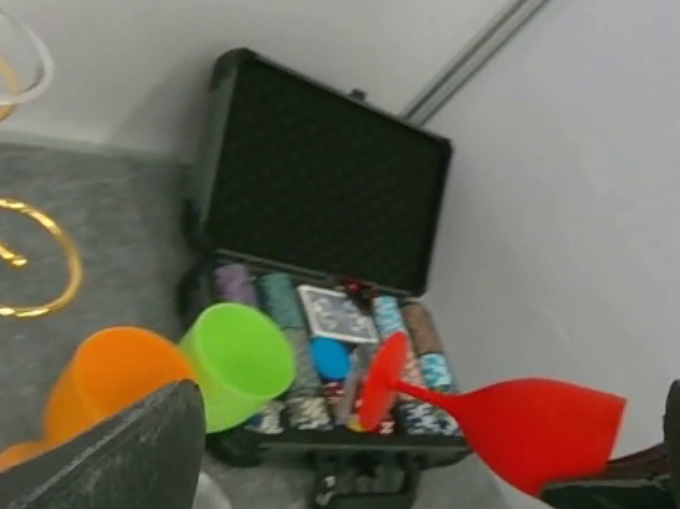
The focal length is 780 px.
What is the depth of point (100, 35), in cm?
73.7
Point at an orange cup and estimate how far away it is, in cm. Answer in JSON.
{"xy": [125, 363], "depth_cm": 53.3}
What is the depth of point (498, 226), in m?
1.029
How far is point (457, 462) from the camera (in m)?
0.910
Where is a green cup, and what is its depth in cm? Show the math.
Pixel: (237, 351)
Opposite edges: (222, 303), (256, 412)
Size in pixels = sqrt((256 - 222)**2 + (412 - 303)**2) = 114 px
True size ~ 8.9 cm
Depth = focal length * true size / size in pixels = 780 * 8.9 / 114 = 60.9 cm
